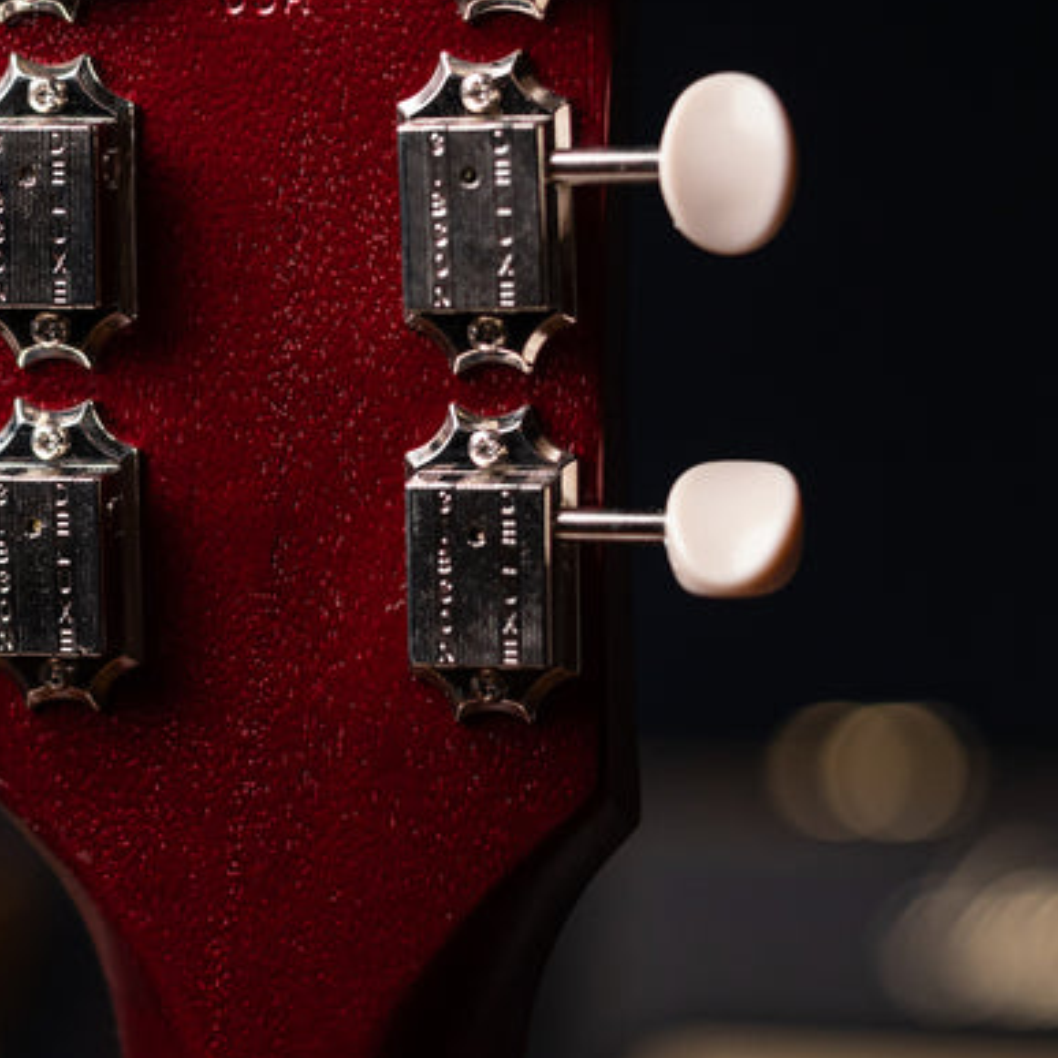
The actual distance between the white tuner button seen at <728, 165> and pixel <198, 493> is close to 7.1 centimetres.
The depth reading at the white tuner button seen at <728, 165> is 44.0 centimetres.
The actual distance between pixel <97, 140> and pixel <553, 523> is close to 6.5 centimetres.
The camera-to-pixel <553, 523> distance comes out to 44.7 centimetres.
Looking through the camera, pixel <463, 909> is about 45.7 centimetres away.
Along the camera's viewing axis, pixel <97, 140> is 45.8 centimetres out.
